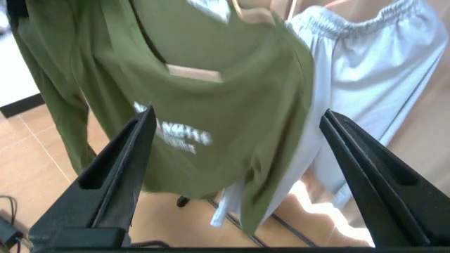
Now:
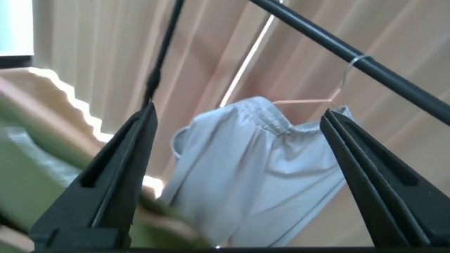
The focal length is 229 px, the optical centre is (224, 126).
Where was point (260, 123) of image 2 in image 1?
[315, 30]
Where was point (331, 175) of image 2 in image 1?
[410, 74]
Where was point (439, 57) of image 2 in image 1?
out of view
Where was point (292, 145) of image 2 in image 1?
[355, 48]
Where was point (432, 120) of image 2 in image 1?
out of view
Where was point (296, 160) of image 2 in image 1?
[362, 64]
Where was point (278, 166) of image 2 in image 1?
[344, 76]
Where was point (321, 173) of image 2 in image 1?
[396, 73]
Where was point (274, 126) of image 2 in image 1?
[330, 30]
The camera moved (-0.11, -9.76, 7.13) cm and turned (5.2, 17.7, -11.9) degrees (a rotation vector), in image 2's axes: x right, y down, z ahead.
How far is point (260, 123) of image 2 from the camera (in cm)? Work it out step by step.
In image 1: (315, 30)
Lens distortion: small
Corrected for the turn = (315, 30) rotated by (-5.2, -17.7, 11.9) degrees = (252, 71)
Parallax in y = 71 - 123 = -52 px
Pixels from centre = 71 - 126 = -55 px
Depth = (focal length × move down - pixels from centre × move ahead) / parallax = (229 × (-9.76) - (-55) × 7.13) / (-52) = (-2235.04 - (-392.15)) / (-52) = -1842.89 / (-52) = 35.4 cm
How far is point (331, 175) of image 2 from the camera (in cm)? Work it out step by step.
In image 1: (410, 74)
Lens distortion: small
Corrected for the turn = (410, 74) rotated by (-5.2, -17.7, 11.9) degrees = (316, 128)
Parallax in y = 128 - 175 = -47 px
Pixels from centre = 128 - 126 = 2 px
Depth = (focal length × move down - pixels from centre × move ahead) / parallax = (229 × (-9.76) - 2 × 7.13) / (-47) = (-2235.04 - 14.26) / (-47) = -2249.3 / (-47) = 47.9 cm
